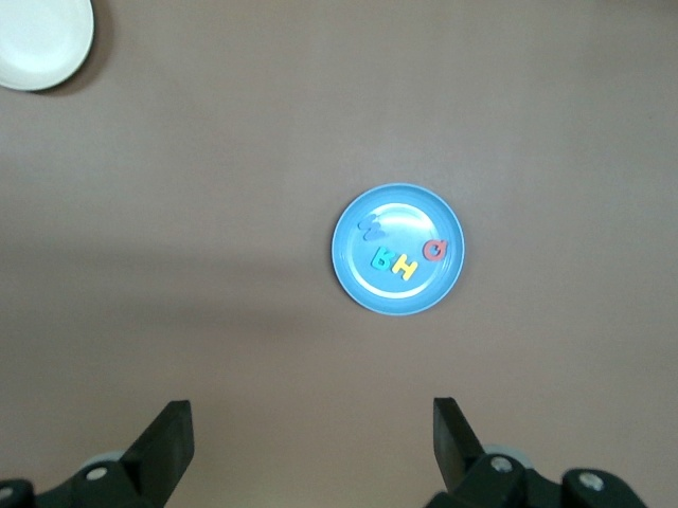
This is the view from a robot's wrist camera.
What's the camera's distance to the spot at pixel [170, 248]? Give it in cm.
63.4 cm
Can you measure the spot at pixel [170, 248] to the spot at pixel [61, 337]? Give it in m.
0.231 m
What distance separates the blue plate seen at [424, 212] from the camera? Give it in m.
0.625 m
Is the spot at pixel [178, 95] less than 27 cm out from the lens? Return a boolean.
false
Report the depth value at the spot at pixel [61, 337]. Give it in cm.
65.0 cm
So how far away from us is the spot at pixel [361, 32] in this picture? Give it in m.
0.601 m
